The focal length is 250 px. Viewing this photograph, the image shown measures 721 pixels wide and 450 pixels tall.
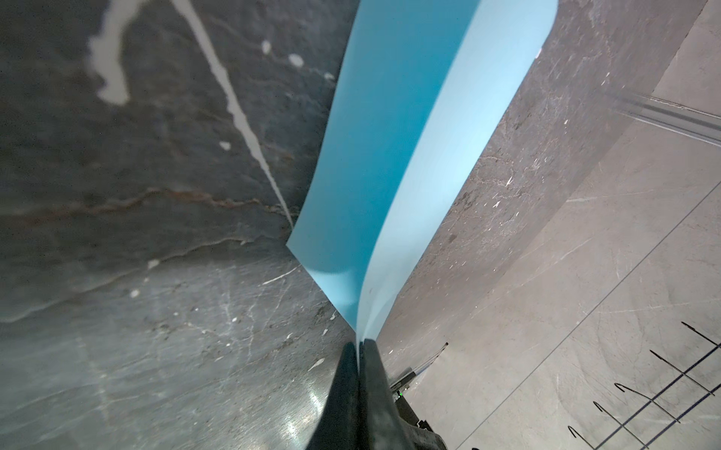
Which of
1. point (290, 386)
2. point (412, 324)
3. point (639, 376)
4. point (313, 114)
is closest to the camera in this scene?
point (313, 114)

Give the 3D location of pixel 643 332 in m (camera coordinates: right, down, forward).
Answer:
(0.603, 0.239, 0.536)

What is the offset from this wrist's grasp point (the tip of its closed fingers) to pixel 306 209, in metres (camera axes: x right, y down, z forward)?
(-0.017, -0.052, -0.010)

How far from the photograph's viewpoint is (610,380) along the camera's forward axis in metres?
0.55

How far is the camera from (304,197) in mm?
84

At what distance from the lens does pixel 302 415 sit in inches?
8.83

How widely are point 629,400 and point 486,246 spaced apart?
0.57m

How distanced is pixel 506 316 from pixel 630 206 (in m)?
0.37

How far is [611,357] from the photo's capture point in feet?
1.83

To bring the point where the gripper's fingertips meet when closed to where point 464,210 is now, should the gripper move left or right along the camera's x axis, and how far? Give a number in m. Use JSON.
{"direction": "right", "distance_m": 0.079}

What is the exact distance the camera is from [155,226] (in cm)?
6.0

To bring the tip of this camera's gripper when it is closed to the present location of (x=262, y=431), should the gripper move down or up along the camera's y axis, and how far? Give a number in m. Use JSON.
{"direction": "down", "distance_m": 0.100}

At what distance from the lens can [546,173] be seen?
29.2cm

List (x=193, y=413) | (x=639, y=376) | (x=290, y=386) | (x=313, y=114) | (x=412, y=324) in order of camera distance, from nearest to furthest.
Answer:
(x=313, y=114)
(x=193, y=413)
(x=290, y=386)
(x=412, y=324)
(x=639, y=376)

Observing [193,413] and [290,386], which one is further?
[290,386]

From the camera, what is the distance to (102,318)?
0.212ft

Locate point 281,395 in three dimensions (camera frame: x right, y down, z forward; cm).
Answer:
(-5.2, 11.4, 16.8)

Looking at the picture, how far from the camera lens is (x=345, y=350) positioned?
0.291 feet

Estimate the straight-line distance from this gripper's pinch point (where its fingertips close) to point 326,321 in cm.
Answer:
5.7

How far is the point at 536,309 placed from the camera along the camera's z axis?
0.65 meters

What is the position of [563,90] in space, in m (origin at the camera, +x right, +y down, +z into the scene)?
(0.142, -0.080, 0.176)

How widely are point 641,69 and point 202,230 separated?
487 millimetres

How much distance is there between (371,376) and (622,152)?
82.7cm

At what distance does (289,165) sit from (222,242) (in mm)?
29

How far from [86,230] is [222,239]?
0.03 meters

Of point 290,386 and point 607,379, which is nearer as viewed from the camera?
point 290,386

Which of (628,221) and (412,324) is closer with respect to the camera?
(412,324)
